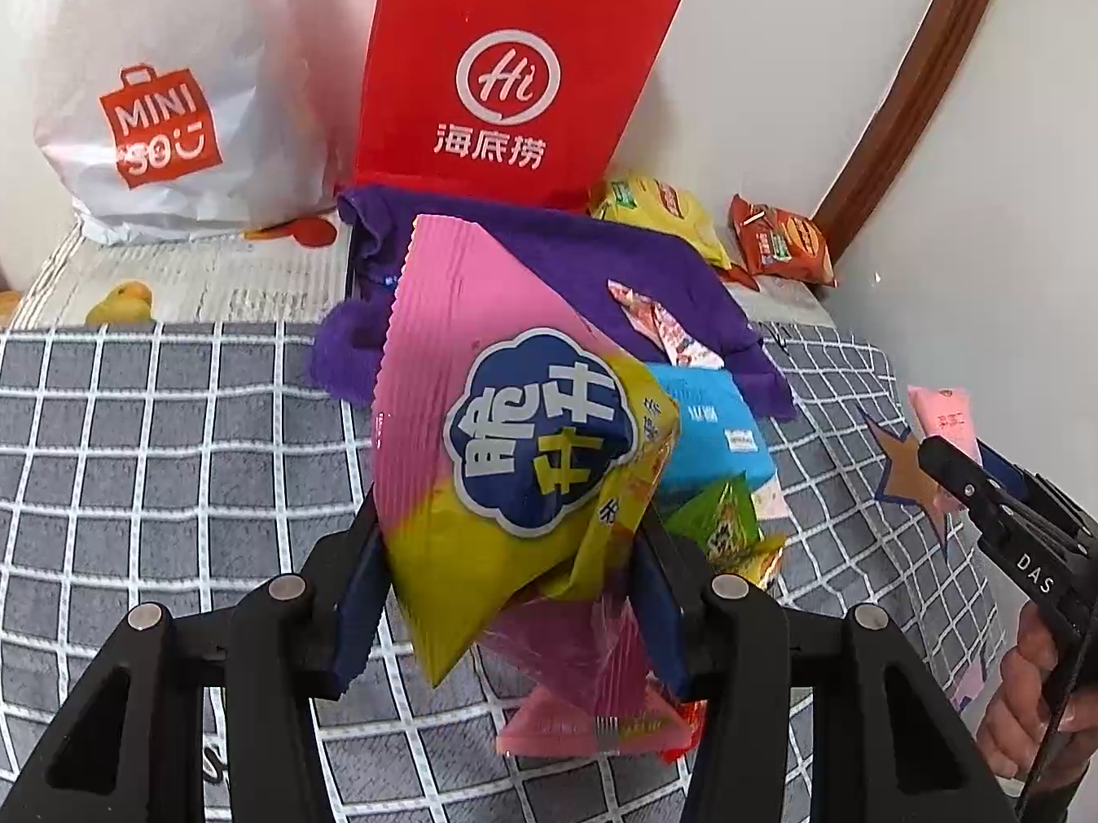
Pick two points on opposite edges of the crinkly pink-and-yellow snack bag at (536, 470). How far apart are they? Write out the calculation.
True span: about 5.6 cm
Opposite edges: (375, 435), (651, 495)
Apparent span = sqrt((651 - 375)^2 + (495 - 435)^2) = 282 px
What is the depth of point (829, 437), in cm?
38.9
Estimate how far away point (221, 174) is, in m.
0.316
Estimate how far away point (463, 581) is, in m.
0.087
